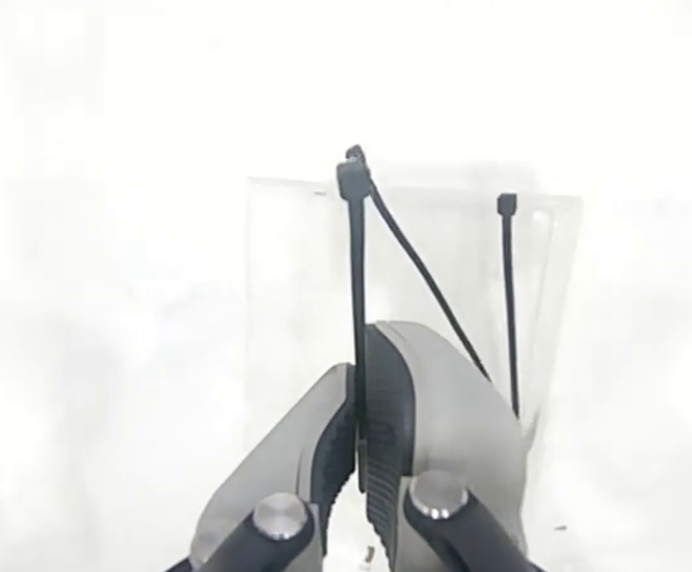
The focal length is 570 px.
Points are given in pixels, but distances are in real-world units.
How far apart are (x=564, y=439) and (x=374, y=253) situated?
93 mm

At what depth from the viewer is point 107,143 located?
22.5 cm

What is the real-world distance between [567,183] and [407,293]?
62mm

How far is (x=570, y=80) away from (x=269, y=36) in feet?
0.327

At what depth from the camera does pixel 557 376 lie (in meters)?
0.189

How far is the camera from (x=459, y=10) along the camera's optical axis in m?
0.187

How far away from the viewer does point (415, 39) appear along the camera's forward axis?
0.628 feet

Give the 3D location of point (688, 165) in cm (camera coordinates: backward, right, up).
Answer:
(-17.4, 10.3, 3.5)

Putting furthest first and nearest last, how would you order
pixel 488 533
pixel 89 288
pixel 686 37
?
pixel 89 288 → pixel 686 37 → pixel 488 533

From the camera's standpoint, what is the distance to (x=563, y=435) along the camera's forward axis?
191 millimetres

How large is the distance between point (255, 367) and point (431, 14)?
0.135 metres

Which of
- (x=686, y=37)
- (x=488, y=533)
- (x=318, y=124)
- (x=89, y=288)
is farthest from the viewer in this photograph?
(x=89, y=288)

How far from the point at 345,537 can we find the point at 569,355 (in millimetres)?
113

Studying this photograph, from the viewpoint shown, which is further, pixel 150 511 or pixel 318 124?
pixel 150 511

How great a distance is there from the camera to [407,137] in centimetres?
19.5

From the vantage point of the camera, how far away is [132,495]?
24.2 centimetres

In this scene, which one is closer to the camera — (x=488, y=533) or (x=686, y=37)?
(x=488, y=533)

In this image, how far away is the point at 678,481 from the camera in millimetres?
182

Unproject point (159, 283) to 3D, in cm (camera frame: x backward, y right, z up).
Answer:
(-22.6, -7.3, -0.1)

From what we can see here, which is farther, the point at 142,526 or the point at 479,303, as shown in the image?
the point at 142,526

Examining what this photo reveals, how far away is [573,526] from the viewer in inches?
7.58

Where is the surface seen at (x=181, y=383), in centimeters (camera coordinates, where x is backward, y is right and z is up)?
(-22.9, -6.7, -4.2)

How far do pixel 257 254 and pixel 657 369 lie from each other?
5.66 inches
